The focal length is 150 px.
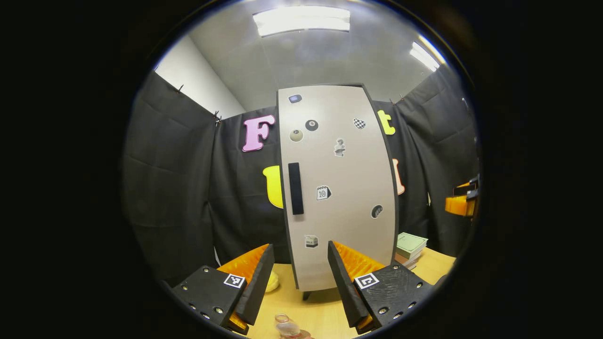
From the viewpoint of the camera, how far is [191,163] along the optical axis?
1.057m

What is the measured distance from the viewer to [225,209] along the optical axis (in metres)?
1.081

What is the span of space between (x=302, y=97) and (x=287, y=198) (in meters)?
0.485

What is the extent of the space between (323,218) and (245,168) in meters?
0.854

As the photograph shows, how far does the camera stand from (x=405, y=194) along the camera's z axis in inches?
30.01

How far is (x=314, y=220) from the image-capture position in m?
0.474

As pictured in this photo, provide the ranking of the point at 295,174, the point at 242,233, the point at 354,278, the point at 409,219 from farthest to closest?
the point at 242,233 > the point at 409,219 > the point at 295,174 > the point at 354,278

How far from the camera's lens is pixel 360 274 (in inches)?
3.24

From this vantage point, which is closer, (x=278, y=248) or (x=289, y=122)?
(x=289, y=122)

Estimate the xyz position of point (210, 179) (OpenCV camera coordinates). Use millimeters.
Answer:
(-801, 79, 1183)

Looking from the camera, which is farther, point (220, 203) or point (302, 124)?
point (220, 203)

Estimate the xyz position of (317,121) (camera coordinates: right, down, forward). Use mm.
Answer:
(70, -219, 550)

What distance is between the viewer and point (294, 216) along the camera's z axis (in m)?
0.483

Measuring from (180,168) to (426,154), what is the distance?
184.8cm

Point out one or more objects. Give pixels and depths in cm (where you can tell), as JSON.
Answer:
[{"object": "black vertical bar handle", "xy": [296, 189], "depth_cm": 49.2}, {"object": "light wooden table", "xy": [320, 313]}]

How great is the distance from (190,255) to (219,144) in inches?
45.07

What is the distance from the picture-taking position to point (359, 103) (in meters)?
0.545

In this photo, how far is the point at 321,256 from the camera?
0.439m
